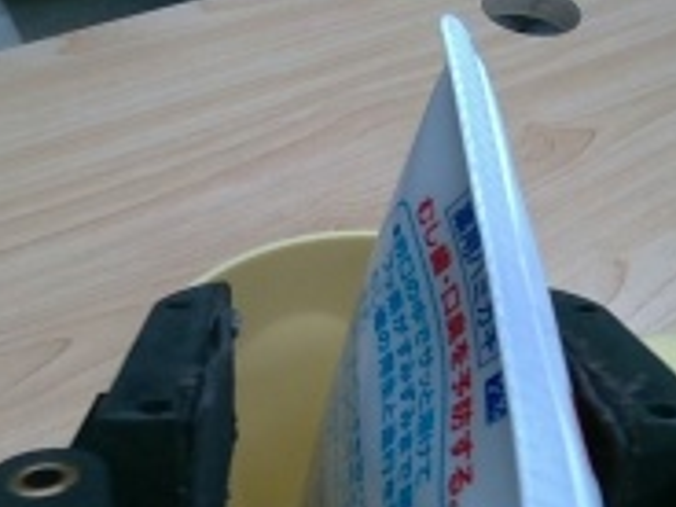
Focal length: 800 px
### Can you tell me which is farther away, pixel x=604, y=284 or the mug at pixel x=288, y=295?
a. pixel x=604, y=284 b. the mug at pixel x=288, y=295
a. pixel x=604, y=284

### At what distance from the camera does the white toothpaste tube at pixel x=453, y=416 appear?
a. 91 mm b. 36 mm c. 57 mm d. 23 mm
c. 57 mm

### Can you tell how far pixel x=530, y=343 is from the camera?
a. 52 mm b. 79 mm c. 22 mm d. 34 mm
a. 52 mm

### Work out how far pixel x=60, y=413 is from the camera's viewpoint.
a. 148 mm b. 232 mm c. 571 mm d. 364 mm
b. 232 mm

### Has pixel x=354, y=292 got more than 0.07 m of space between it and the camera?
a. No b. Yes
b. Yes

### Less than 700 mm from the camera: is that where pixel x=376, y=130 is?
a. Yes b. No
a. Yes

